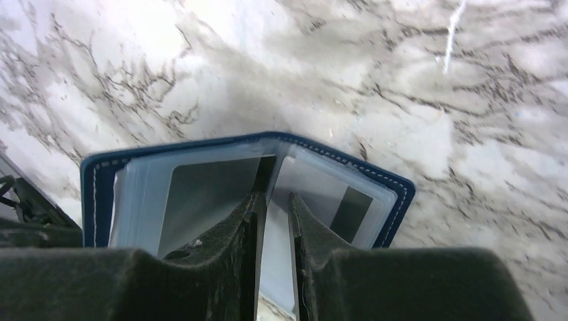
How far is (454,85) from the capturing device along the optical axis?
114 millimetres

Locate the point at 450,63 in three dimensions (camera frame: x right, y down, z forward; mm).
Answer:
(64, -39, 113)

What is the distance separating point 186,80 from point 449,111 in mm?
149

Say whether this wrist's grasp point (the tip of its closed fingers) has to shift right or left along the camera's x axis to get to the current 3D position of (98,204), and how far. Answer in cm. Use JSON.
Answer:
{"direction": "left", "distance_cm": 6.5}

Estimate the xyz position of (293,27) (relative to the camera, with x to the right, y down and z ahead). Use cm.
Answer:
(0.4, -6.5, 14.0)

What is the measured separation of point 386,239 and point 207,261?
0.359 ft

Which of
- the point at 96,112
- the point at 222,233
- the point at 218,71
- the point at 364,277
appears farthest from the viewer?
the point at 96,112

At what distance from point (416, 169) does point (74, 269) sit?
12.8 cm

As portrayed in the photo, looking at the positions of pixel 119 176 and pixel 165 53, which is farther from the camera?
pixel 165 53

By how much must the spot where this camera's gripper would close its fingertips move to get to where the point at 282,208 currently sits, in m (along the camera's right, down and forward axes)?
(0.004, 0.008, 0.023)

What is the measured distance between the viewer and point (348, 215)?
5.97 inches

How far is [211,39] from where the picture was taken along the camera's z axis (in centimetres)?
16.6

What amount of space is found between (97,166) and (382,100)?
11.7cm

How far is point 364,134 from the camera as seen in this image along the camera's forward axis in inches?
5.41

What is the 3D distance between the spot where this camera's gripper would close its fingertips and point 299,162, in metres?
0.025

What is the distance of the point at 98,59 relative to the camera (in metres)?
0.225

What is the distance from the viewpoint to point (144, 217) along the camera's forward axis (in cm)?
11.9

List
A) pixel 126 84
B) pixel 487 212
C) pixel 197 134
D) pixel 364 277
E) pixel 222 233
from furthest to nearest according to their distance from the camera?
pixel 126 84
pixel 197 134
pixel 487 212
pixel 222 233
pixel 364 277

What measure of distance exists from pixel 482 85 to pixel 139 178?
5.32 inches

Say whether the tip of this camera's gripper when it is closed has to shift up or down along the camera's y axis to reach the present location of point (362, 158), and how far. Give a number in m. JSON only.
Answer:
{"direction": "up", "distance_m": 0.021}

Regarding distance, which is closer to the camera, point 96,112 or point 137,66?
point 137,66

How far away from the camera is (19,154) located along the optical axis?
362 millimetres

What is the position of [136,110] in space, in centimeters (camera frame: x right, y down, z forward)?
(-11.2, -3.9, 21.8)

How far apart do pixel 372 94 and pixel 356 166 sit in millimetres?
36

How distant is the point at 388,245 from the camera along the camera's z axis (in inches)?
5.83

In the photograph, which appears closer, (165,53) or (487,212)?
(487,212)

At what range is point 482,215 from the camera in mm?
122
